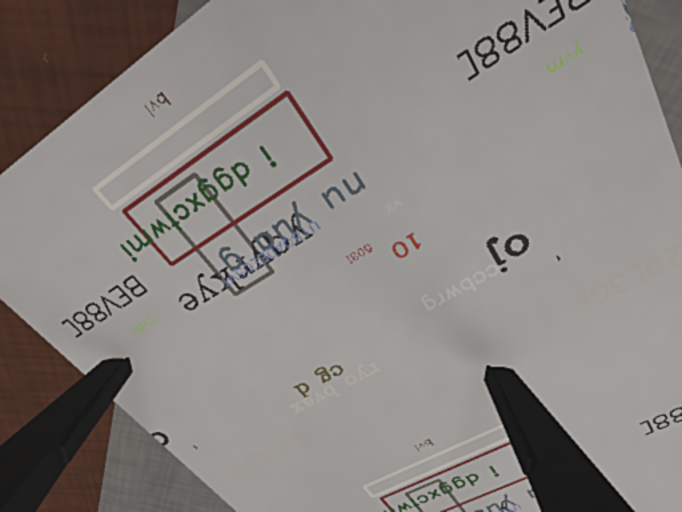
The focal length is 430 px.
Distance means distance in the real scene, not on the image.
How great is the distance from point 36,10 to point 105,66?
0.059 ft

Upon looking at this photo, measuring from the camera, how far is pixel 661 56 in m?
0.103

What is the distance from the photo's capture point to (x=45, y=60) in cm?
10.5

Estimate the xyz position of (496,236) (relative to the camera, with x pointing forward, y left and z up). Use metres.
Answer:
(0.105, -0.038, 0.005)

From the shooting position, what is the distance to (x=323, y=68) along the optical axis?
0.297 feet

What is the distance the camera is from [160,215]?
4.09 inches

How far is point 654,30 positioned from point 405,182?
0.224 ft

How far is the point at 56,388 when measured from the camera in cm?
14.7

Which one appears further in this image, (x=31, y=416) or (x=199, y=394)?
(x=31, y=416)

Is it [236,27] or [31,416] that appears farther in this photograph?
[31,416]

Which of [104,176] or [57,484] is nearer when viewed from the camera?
[104,176]

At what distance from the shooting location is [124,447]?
15.7cm

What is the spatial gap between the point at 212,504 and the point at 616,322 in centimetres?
15.7

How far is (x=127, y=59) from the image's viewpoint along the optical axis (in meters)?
0.105

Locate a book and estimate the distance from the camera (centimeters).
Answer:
(369, 248), 10.7 centimeters

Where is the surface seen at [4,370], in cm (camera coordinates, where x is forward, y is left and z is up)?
(14.4, 11.2, -3.8)

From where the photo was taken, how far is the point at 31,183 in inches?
3.98

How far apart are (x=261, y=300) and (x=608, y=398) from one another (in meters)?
0.103
